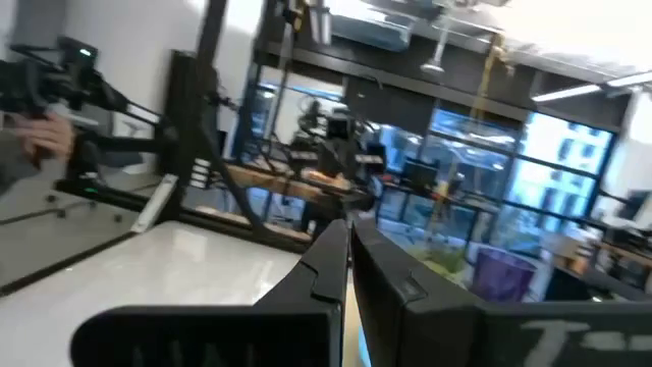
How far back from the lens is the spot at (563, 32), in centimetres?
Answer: approx. 364 cm
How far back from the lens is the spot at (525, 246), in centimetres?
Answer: approx. 478 cm
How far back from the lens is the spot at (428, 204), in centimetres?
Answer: approx. 463 cm
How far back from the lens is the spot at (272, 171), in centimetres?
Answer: approx. 193 cm
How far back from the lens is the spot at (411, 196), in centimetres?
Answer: approx. 462 cm
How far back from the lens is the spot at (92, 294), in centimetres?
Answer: approx. 44 cm
